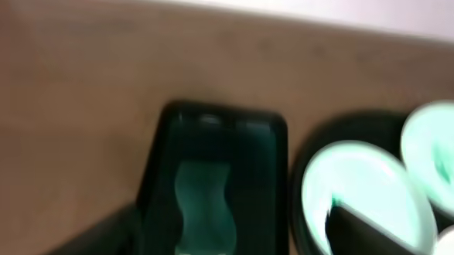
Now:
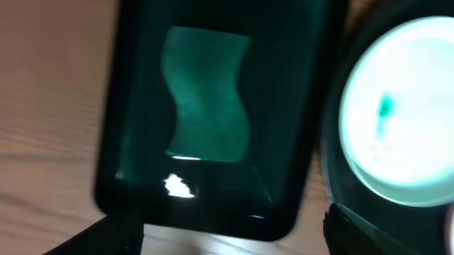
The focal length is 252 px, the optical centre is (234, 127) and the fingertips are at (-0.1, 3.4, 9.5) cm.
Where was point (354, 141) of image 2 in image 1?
[321, 235]
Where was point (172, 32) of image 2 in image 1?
[181, 164]
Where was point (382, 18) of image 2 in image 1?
[312, 147]
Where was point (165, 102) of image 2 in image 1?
[174, 214]
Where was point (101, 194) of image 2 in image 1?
out of view
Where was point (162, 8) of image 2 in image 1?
[175, 151]
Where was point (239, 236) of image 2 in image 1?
out of view
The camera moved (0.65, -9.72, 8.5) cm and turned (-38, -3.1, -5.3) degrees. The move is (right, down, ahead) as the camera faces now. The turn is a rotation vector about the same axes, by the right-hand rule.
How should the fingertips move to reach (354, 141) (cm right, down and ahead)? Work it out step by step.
Same point in image 1: (321, 235)
Lens distortion: small
With the camera's turn undone = (321, 235) rotated by (38, 3.1, 5.3) degrees = (329, 69)
Parallax in y = 69 - 141 = -72 px
Pixels from centre = 69 - 127 = -58 px
Depth = (focal length · move down - pixels from centre · move ahead) / parallax = (252 · (-9.72) - (-58) · 8.5) / (-72) = (-2449.44 - (-493)) / (-72) = -1956.44 / (-72) = 27.2 cm
Right of the camera = (x - centre x) · depth / focal length = (354 - 234) · 27.2 / 252 = 13.0 cm
Down from the camera = (y - centre y) · depth / focal length = (141 - 127) · 27.2 / 252 = 1.5 cm
Offset = (right, down, depth) - fingertips = (13.0, 1.5, 27.2) - (-0.1, 3.4, 9.5) = (13.1, -1.9, 17.7) cm
Between the fingers? no
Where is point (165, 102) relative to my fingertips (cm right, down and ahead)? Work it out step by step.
Same point in image 1: (174, 214)
Lens distortion: small
With the camera's turn undone = (174, 214) rotated by (38, 3.1, 5.3) degrees = (189, 35)
Parallax in y = 35 - 102 = -67 px
Pixels from centre = 35 - 127 = -92 px
Depth = (focal length · move down - pixels from centre · move ahead) / parallax = (252 · (-9.72) - (-92) · 8.5) / (-67) = (-2449.44 - (-782)) / (-67) = -1667.44 / (-67) = 24.9 cm
Right of the camera = (x - centre x) · depth / focal length = (165 - 234) · 24.9 / 252 = -6.8 cm
Down from the camera = (y - centre y) · depth / focal length = (102 - 127) · 24.9 / 252 = -2.5 cm
Offset = (right, down, depth) - fingertips = (-6.8, -2.5, 24.9) - (-0.1, 3.4, 9.5) = (-6.7, -5.9, 15.4) cm
Between the fingers? no
